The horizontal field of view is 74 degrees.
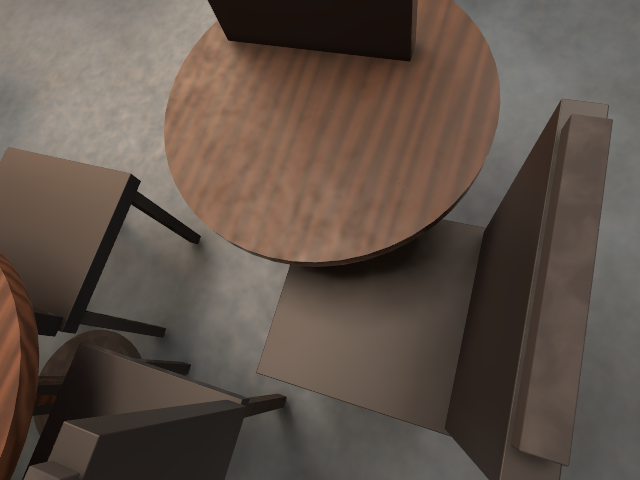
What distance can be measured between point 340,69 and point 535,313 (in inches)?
26.26

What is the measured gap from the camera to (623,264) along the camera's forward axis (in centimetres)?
132.9

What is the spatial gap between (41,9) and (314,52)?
2.055 meters

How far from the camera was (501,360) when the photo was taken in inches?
19.00

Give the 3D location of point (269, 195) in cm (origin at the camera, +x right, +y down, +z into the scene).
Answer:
(-9.9, -8.7, 83.1)

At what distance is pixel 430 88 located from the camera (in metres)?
0.840

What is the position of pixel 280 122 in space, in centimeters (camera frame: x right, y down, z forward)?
(-8.2, -24.3, 87.8)

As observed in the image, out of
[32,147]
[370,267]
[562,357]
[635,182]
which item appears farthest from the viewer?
[32,147]

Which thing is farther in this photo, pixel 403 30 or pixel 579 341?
pixel 403 30

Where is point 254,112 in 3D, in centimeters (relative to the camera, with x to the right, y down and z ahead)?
(-13.9, -27.0, 89.7)

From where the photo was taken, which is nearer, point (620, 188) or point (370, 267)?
point (370, 267)

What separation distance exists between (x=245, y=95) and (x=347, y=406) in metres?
0.976

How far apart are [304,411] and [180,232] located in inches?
28.91

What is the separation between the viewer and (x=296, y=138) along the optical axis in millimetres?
860

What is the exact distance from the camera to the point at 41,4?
2.193m

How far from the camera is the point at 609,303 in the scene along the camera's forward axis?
4.273 feet

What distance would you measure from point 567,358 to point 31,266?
1229 mm

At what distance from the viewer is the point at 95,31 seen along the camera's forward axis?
6.765ft

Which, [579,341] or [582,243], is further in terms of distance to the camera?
[582,243]

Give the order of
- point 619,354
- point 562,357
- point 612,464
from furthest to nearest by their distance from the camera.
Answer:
1. point 619,354
2. point 612,464
3. point 562,357

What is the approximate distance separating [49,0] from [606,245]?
9.061ft

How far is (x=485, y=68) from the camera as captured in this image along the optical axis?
2.730 ft

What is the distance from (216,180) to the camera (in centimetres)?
86.3
